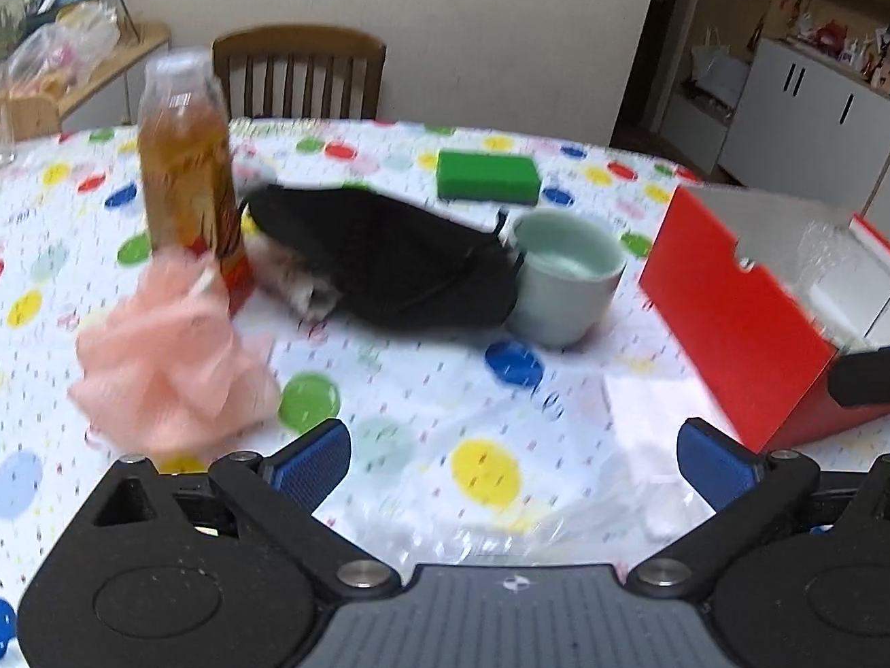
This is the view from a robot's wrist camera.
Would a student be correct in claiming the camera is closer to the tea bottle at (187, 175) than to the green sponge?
Yes
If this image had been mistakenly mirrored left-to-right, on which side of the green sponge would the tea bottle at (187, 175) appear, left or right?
Right
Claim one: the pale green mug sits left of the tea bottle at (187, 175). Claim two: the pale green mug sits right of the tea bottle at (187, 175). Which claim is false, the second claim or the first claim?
The first claim
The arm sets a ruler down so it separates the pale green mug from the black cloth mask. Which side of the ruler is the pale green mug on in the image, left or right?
Right
